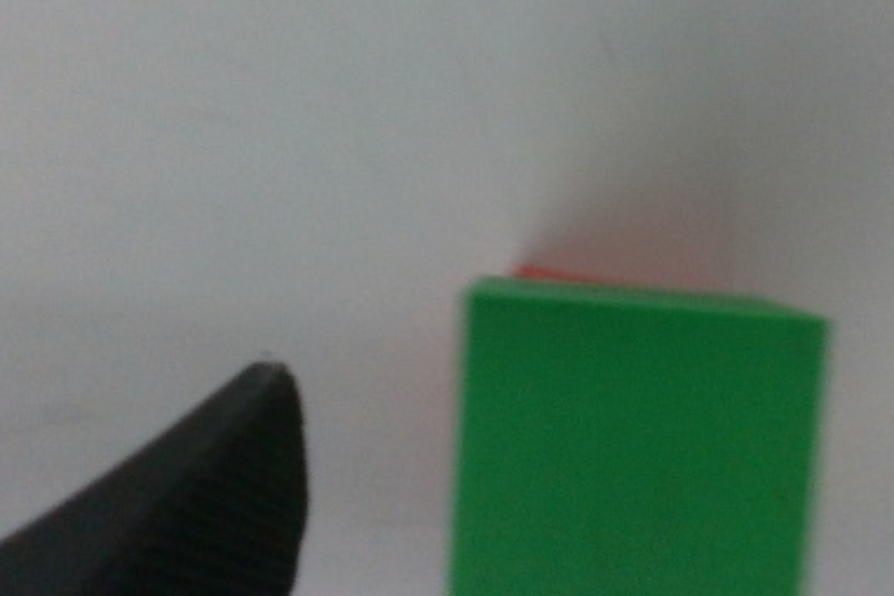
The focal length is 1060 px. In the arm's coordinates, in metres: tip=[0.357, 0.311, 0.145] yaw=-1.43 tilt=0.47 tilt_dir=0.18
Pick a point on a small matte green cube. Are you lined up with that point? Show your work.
Small matte green cube: at (639, 400)
Spot straight below the gripper: (599, 413)
Error right in the image ~ 0.006 m
Error up in the image ~ 0.002 m
Image right, in the arm's axes = (cos(yaw), sin(yaw)) = (cos(-1.43), sin(-1.43)) = (0.140, -0.990)
Image up, in the arm's axes = (-sin(yaw), cos(yaw)) = (0.990, 0.140)
Move = error right * image right + error up * image up = 0.006 * (0.140, -0.990) + 0.002 * (0.990, 0.140) = (0.003, -0.006) m
Goal = tip + move = (0.357, 0.311) + (0.003, -0.006) = (0.360, 0.305) m
Distance to move = sqrt(0.003**2 + (-0.006)**2) = 0.007 m
Lined up (within 0.02 m)? 0.007 < 0.02, so yes
